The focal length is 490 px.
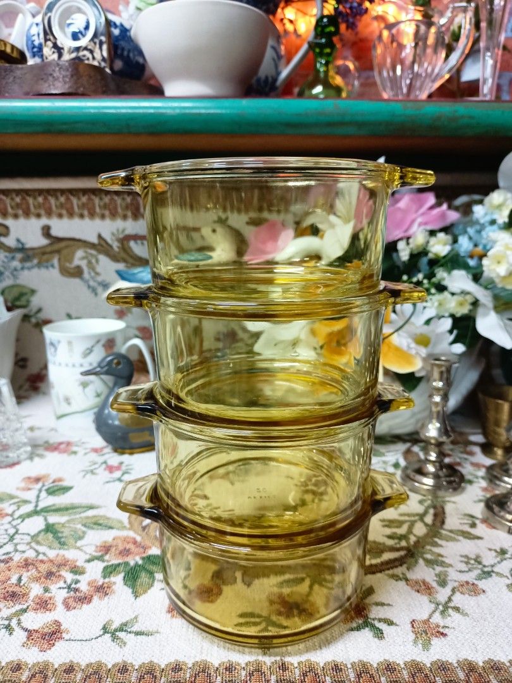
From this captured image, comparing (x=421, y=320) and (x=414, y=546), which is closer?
(x=414, y=546)

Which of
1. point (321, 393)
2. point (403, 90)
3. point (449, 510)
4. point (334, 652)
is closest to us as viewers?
point (334, 652)

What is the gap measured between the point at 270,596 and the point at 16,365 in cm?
64

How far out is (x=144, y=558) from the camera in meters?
0.43

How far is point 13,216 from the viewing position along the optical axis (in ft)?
2.50

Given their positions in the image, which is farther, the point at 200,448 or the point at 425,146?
the point at 425,146

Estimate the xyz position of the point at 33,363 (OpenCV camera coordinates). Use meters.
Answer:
(-0.37, 0.04, 0.82)

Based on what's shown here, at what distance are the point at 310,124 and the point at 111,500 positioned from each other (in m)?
0.48

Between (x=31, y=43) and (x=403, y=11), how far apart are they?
0.53m

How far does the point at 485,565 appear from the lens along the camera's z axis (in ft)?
1.38

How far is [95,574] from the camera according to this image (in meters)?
0.41

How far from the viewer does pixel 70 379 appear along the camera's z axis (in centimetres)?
67

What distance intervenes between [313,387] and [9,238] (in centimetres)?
60

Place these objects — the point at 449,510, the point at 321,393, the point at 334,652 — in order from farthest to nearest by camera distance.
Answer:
1. the point at 449,510
2. the point at 321,393
3. the point at 334,652

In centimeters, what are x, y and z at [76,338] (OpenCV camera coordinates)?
(-24, 0, 67)

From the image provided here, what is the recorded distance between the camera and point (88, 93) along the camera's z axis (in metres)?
0.59

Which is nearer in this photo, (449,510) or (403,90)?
(449,510)

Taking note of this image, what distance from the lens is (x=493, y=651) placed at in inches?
13.1

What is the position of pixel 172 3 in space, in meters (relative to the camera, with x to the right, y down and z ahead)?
(-0.09, -0.37, 0.54)

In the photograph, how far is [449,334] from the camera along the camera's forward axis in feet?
1.96

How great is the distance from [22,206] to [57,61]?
0.82ft

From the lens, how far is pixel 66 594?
385 millimetres

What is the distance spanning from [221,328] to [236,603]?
0.19 metres
